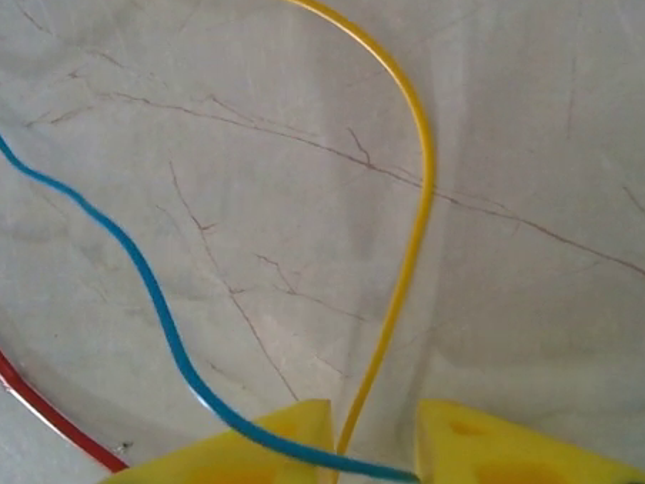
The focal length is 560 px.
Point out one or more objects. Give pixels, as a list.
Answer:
- yellow cable (428,160)
- red cable (14,380)

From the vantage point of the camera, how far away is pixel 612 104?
8.2 centimetres

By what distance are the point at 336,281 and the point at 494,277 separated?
29 millimetres

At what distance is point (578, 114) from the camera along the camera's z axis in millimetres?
84

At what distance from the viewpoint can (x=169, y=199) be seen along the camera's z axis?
122 millimetres

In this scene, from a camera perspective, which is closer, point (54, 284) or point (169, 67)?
point (169, 67)

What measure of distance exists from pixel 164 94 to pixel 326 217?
45 mm

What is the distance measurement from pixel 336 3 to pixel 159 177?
0.172ft

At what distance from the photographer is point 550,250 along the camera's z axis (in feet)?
0.290

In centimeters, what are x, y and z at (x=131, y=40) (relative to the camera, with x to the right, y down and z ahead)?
(-4.1, -4.4, 12.3)

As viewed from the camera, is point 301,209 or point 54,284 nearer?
point 301,209

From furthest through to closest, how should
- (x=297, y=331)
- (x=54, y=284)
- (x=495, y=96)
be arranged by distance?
(x=54, y=284) → (x=297, y=331) → (x=495, y=96)

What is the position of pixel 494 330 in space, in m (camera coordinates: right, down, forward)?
(0.029, 0.015, 0.093)

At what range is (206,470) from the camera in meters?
0.074

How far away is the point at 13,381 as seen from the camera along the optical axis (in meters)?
0.147

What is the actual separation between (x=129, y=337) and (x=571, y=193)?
98mm

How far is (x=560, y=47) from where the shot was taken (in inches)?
3.33

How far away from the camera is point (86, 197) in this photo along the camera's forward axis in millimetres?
133
